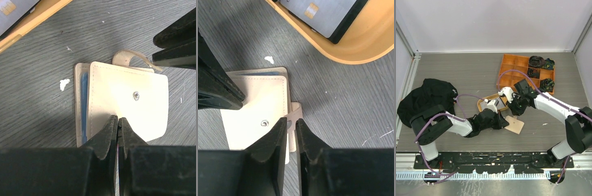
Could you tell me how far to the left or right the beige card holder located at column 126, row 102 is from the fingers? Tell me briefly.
From here, 0.009m to the right.
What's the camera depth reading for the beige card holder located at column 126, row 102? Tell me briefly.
Estimated at 0.161m.
